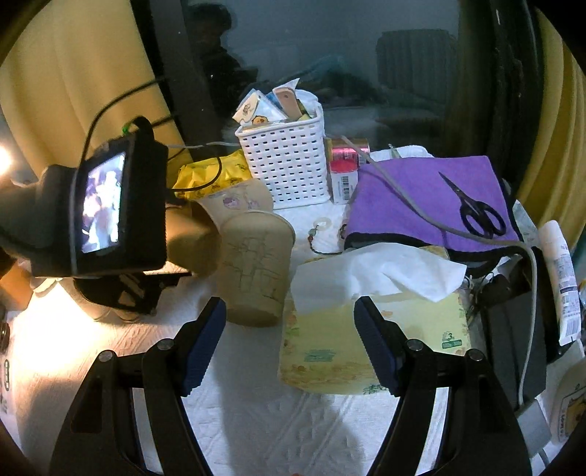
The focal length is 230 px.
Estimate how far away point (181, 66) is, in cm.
24.4
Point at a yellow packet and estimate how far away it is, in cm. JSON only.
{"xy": [196, 174], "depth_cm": 29.3}
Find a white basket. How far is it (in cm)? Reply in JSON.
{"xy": [285, 156], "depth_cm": 25.1}
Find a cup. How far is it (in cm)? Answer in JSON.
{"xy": [257, 240], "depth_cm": 17.6}
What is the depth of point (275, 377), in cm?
15.3
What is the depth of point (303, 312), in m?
0.129
